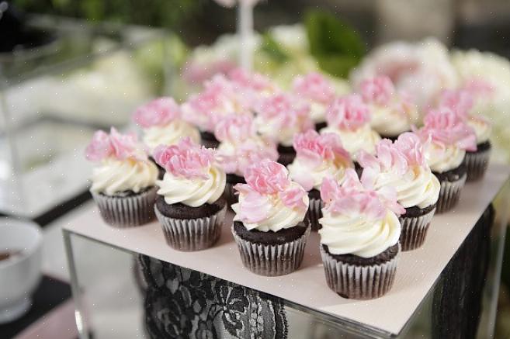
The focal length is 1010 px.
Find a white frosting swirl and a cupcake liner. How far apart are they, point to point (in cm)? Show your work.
White frosting swirl: pixel (359, 233), depth ≈ 60.3 cm
Cupcake liner: pixel (359, 278), depth ≈ 60.5 cm
Difference across the image ≈ 2.7 cm
Depth difference = 60.5 - 60.3 = 0.2 cm
Total distance = sqrt(difference across the image^2 + depth difference^2) = sqrt(2.7^2 + 0.2^2) = 2.7 cm
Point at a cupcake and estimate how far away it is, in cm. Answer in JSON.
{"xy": [359, 237], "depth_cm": 60.2}
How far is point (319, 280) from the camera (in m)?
0.632
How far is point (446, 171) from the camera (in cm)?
69.8
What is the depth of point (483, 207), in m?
0.710
